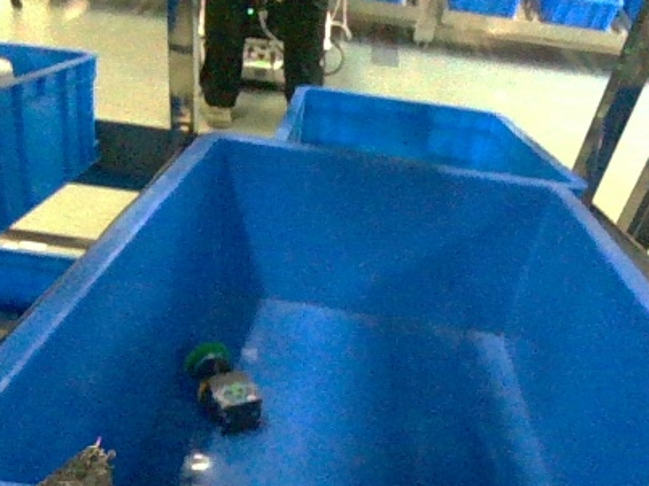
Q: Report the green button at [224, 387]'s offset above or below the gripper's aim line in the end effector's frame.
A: down: 22.4 cm
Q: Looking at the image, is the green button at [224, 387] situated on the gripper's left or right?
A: left
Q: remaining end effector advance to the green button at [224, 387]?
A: 33.4 cm
